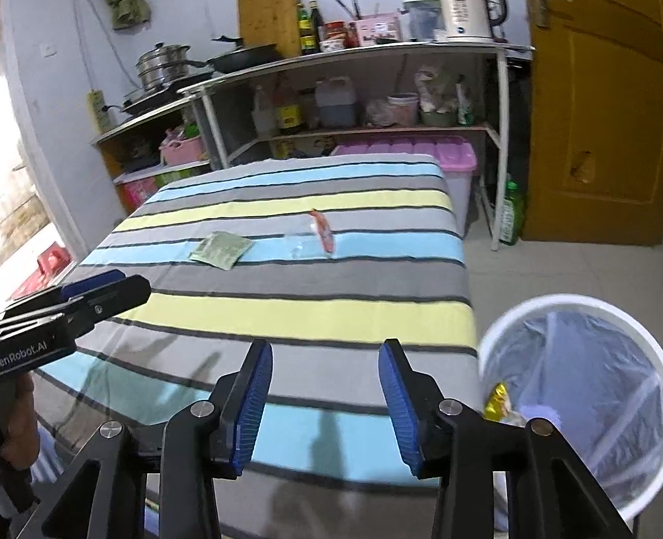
i need the depth for the point at (241, 324)
Use millimetres. Digits only.
Answer: 269
How far back from the lens is the point at (404, 307), in millimetres? Digits only.
Answer: 253
Depth estimate for the point at (488, 266), please. Use millimetres. Digits only.
Answer: 1018
